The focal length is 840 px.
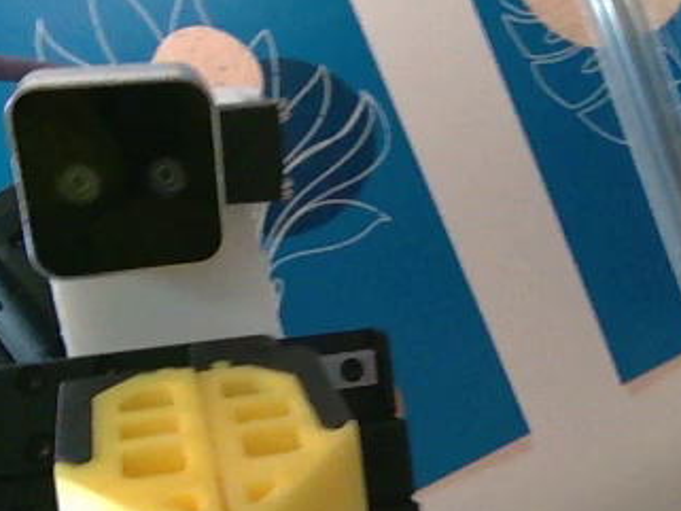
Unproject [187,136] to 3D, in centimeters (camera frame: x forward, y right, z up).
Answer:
(18.2, -3.3, 2.5)

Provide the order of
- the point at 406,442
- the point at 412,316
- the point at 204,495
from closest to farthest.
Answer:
the point at 204,495 → the point at 406,442 → the point at 412,316

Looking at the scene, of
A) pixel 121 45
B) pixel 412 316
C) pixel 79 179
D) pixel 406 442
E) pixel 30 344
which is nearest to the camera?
pixel 79 179

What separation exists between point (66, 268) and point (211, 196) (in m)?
0.035

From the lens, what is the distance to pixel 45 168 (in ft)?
0.576

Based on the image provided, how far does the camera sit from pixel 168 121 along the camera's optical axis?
0.180 metres

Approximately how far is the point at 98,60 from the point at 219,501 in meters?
0.680

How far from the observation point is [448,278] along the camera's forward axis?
80.6 centimetres

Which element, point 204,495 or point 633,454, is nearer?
point 204,495

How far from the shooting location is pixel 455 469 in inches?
32.01

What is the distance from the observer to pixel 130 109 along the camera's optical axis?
0.177 m

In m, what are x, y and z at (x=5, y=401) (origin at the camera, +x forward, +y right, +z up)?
(0.178, -0.072, -0.032)

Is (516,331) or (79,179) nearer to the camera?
(79,179)

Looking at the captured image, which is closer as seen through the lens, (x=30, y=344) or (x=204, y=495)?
(x=204, y=495)

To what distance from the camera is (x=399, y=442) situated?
200 mm

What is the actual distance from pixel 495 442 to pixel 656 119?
0.352 meters

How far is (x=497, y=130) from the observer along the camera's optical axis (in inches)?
31.91

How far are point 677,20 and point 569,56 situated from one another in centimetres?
10.4

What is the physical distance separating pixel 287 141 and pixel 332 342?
22.82 inches

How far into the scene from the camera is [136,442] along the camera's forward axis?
0.140 meters

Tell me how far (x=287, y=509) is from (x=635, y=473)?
2.684 feet

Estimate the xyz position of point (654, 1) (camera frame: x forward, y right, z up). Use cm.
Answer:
(78.0, 29.0, 23.4)

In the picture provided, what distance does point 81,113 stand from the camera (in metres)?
0.174
